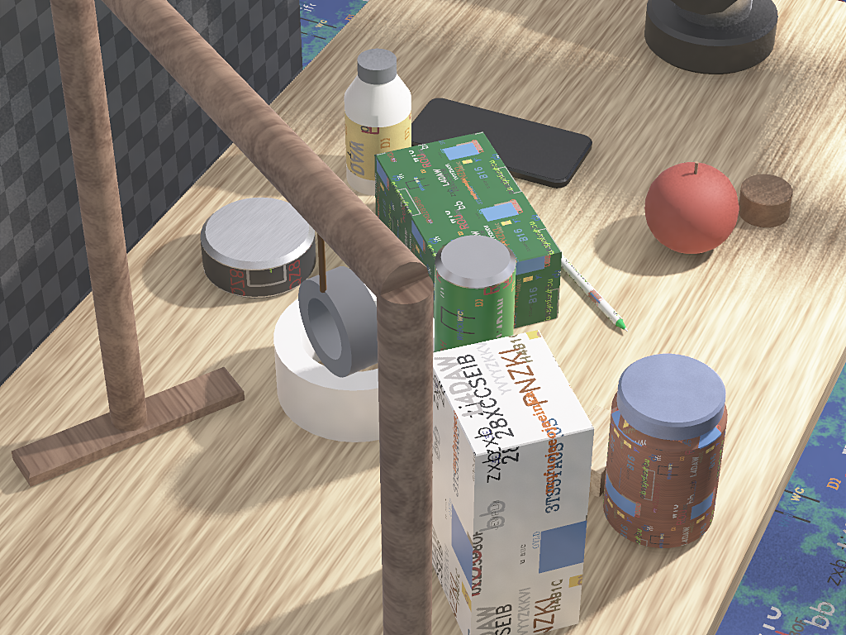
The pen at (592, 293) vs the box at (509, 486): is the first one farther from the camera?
yes
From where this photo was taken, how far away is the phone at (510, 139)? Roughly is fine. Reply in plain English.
The camera is 157 centimetres from the phone at (510, 139).
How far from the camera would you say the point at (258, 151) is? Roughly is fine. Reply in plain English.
The point at (258, 151) sits about 90 centimetres away.
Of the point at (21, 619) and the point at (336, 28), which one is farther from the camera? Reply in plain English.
That would be the point at (336, 28).
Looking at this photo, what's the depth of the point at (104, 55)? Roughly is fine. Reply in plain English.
Roughly 172 centimetres from the viewpoint.
